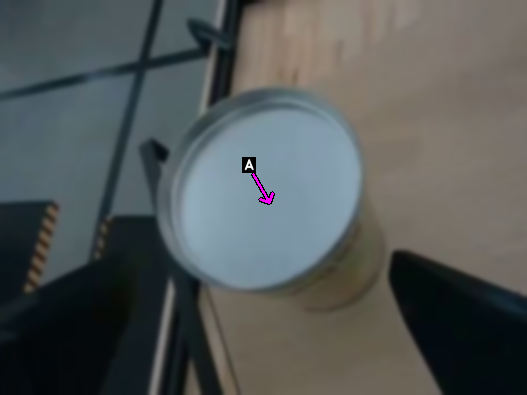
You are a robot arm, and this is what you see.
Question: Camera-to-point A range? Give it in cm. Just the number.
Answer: 11.4

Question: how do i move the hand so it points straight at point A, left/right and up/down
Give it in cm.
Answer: 0.1 to the left and 1.7 up

